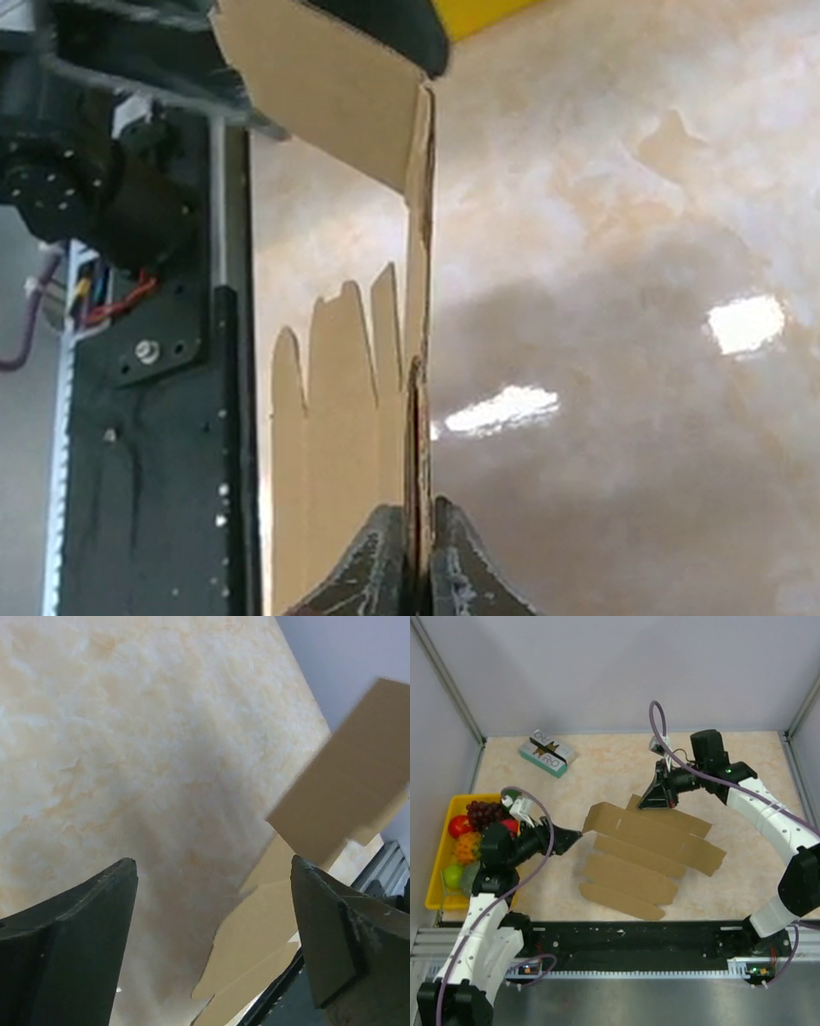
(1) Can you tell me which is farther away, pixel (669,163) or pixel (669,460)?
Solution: pixel (669,163)
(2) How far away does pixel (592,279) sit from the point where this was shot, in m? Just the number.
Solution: 0.438
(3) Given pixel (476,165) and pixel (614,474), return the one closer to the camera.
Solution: pixel (614,474)
